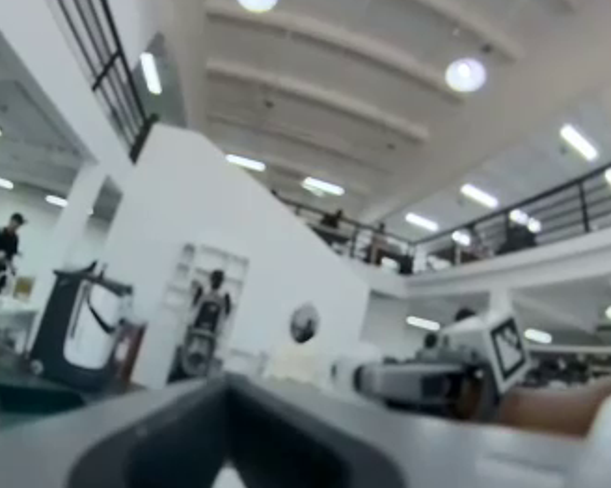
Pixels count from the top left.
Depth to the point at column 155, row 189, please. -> 356 centimeters
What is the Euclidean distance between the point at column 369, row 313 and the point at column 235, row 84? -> 636 centimeters
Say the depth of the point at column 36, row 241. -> 432 centimeters
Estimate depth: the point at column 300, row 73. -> 564 centimeters
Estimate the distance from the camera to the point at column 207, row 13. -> 429 centimeters
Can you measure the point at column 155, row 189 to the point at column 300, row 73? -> 416 centimeters
